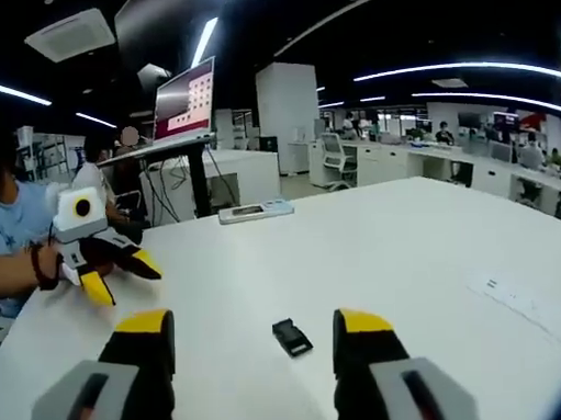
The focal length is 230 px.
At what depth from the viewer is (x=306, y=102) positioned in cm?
434.8

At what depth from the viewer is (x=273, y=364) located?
0.499 ft

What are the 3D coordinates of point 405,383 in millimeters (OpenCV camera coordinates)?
(43, 55, 51)

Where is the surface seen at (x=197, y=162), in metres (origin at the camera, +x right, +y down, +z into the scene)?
(-0.292, -0.169, 0.768)

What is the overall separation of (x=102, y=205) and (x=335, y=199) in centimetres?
50.2

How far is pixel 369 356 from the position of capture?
7.1 cm

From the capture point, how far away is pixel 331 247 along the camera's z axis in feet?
1.100

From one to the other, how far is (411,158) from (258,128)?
3645mm

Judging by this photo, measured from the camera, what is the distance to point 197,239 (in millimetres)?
392

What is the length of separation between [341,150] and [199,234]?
9.884 feet

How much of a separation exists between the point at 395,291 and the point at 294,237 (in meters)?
0.192

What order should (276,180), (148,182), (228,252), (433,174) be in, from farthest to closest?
(433,174)
(276,180)
(148,182)
(228,252)

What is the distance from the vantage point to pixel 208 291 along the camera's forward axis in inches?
9.82

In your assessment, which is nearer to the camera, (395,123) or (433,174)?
(433,174)

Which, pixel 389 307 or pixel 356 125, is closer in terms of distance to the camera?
pixel 389 307

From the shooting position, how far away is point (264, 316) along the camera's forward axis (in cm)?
20.8

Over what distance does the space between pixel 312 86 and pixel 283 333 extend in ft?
16.233

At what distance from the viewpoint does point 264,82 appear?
4363 mm

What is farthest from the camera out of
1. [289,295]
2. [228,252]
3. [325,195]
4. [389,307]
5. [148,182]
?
[148,182]

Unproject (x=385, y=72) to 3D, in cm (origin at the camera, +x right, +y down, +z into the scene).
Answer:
(227.7, -282.9, 384.9)

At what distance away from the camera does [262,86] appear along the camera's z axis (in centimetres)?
441.8

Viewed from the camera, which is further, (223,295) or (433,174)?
(433,174)

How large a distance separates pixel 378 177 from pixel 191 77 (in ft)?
8.057
